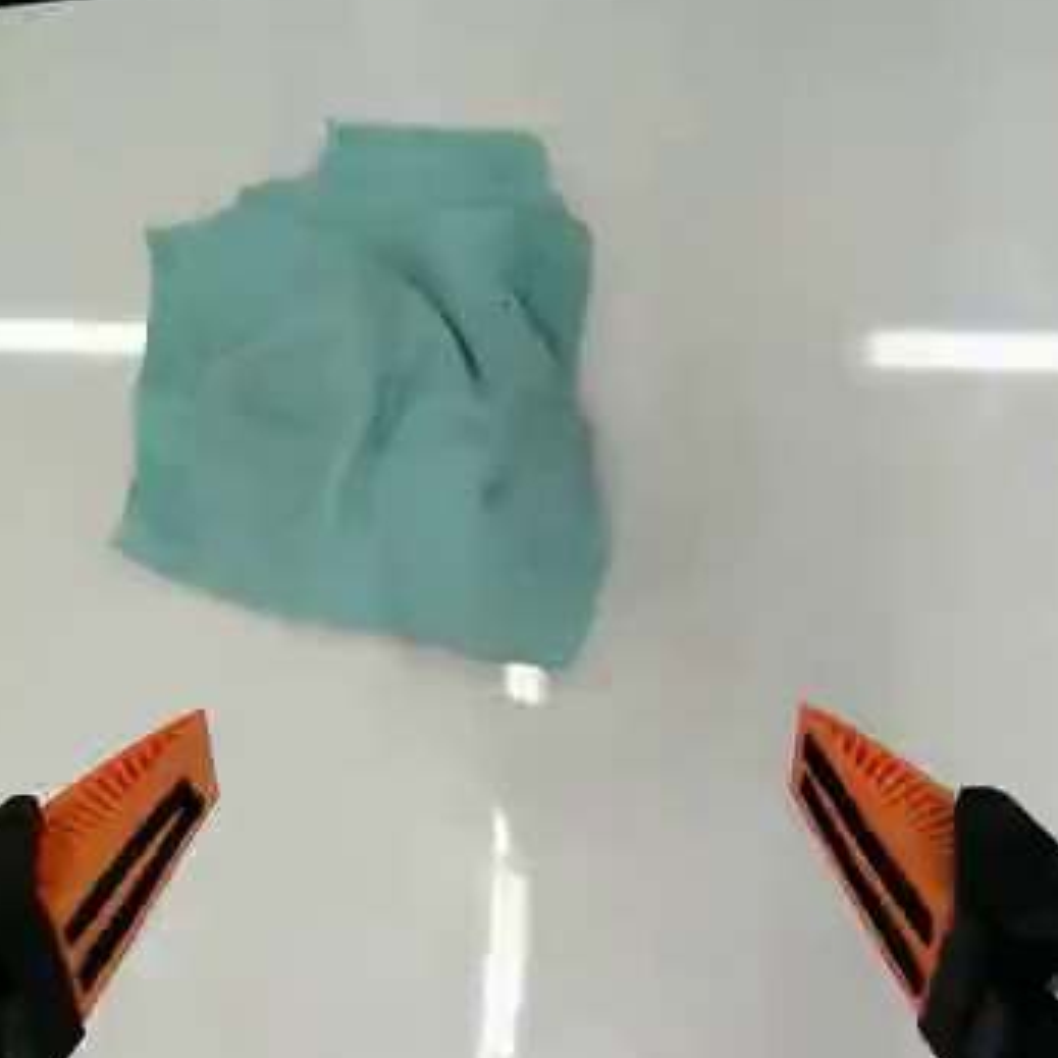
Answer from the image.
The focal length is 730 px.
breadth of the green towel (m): 0.22
